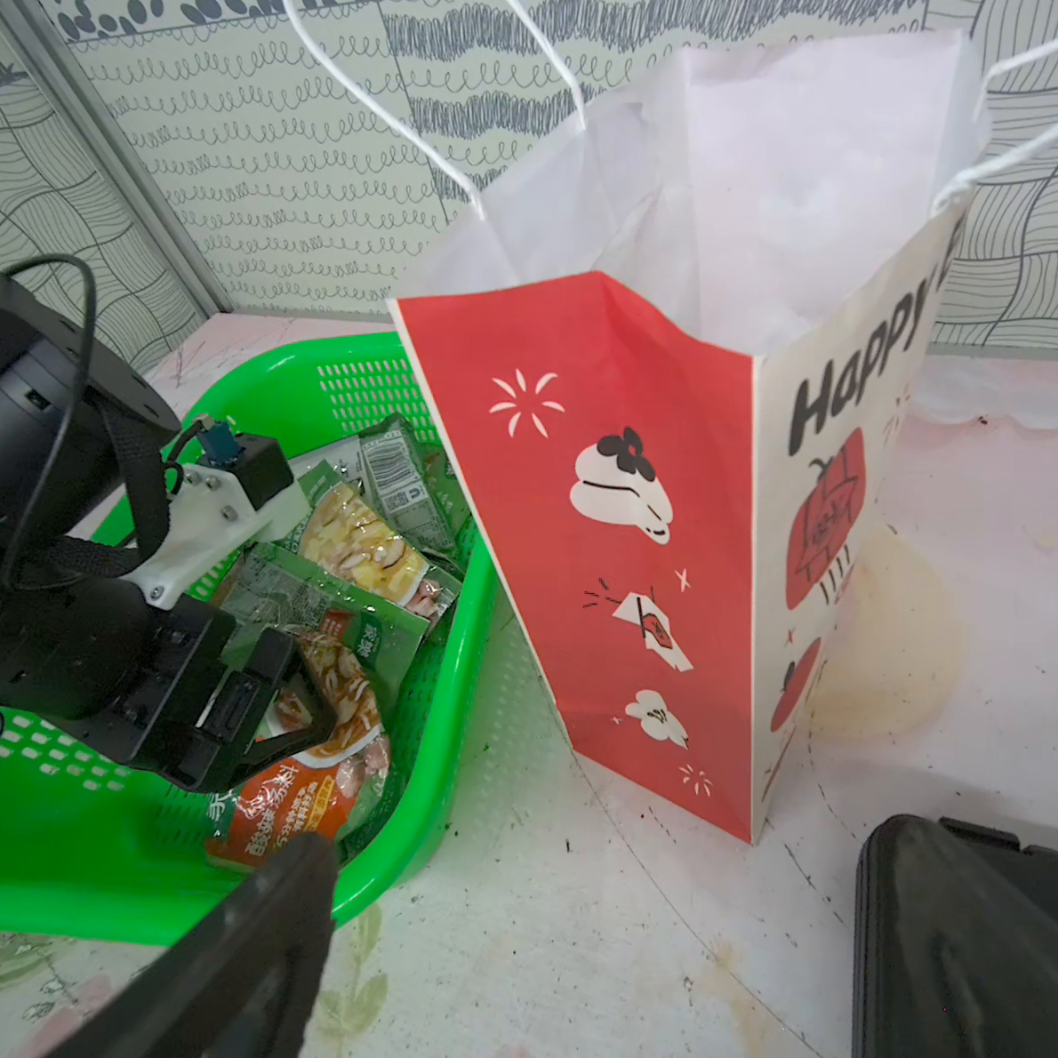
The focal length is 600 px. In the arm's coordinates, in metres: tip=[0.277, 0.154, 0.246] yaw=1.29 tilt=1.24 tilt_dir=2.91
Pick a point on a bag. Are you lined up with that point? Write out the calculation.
Bag: pixel (621, 549)
Where the gripper would land if lowered straight down: (682, 1035)
Error right in the picture ≈ -0.004 m
Error up in the picture ≈ 0.108 m
Picture right, in the arm's axes = (cos(yaw), sin(yaw)) = (cos(1.29), sin(1.29)) = (0.277, 0.961)
Picture up, in the arm's axes = (-sin(yaw), cos(yaw)) = (-0.961, 0.277)
Move = error right * picture right + error up * picture up = -0.004 * (0.277, 0.961) + 0.108 * (-0.961, 0.277) = (-0.105, 0.026) m
New position = tip + move = (0.277, 0.154) + (-0.105, 0.026) = (0.172, 0.180) m
Length of the move = sqrt((-0.105)^2 + 0.026^2) = 0.108 m
Lined up (within 0.02 m)? 0.108 >= 0.02, so no
